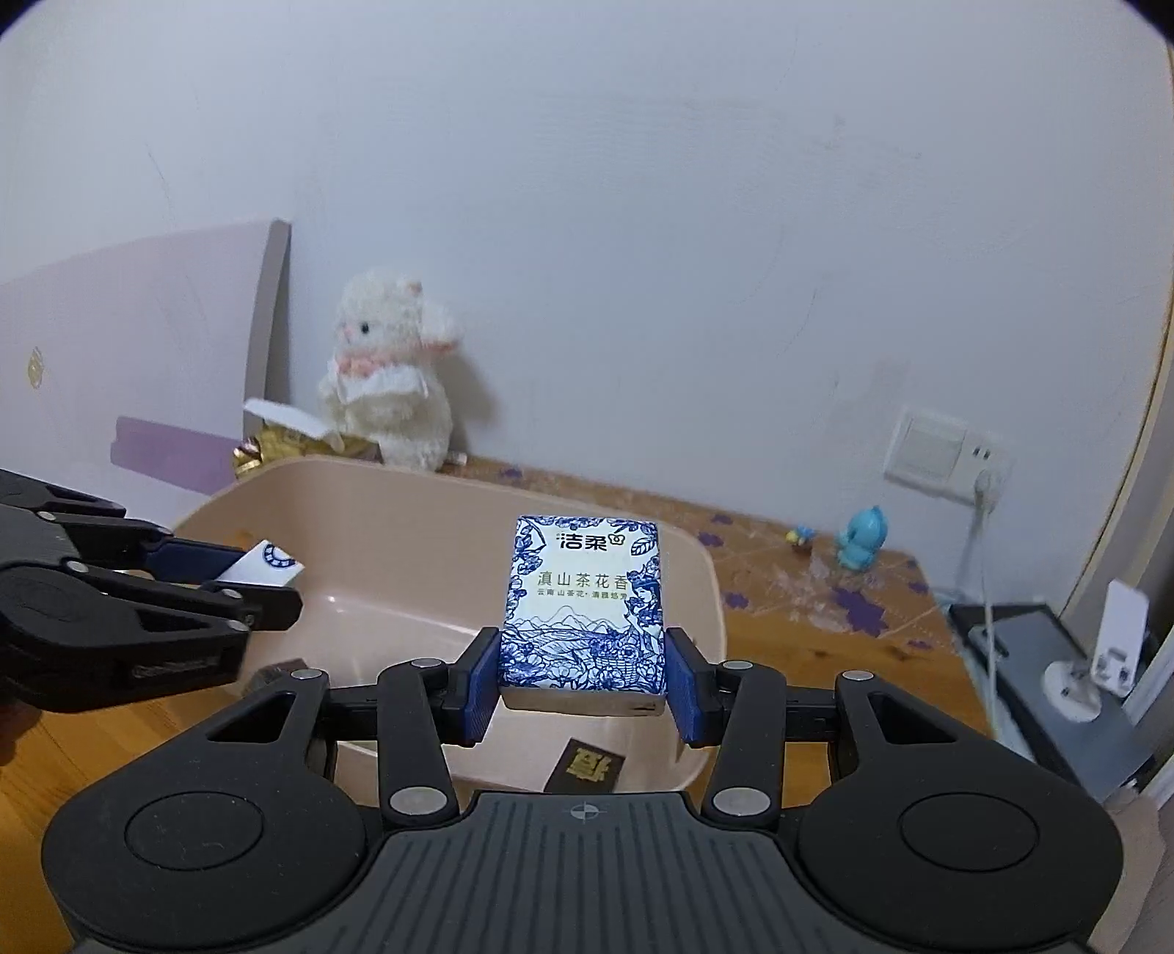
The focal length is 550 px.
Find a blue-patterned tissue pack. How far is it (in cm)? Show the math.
Location: (585, 621)
Opposite edges: (506, 612), (662, 619)
Size in the image = √((662 - 506)² + (619 - 612)²) = 156 px
Physical size ≈ 4.1 cm
Distance = focal length · physical size / size in the image = 550 · 4.1 / 156 = 14.5 cm
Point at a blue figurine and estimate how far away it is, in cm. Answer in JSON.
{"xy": [866, 531], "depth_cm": 54.3}
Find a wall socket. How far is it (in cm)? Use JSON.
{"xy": [939, 455], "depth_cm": 56.1}
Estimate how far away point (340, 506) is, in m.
0.37
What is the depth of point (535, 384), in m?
0.63
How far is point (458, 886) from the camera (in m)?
0.04
